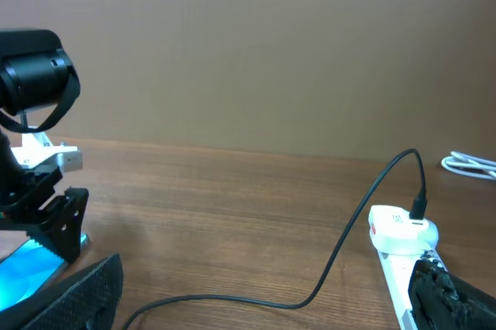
Operator: Looking at the image, is the phone situated on the gripper's left or right?
A: right
B: left
Robot: B
Operator: Looking at the image, is the white adaptor @ (403, 236) situated on the gripper's left or right?
A: left
B: right
Robot: B
Operator: Would a 10 centimetres advance of the TCP along its approach vector fall short of the phone?
A: Yes
B: No
Robot: A
Operator: How far back from the lens is the white adaptor @ (403, 236)?
A: 32.4 centimetres
B: 102.7 centimetres
C: 18.2 centimetres
D: 57.7 centimetres
Robot: A
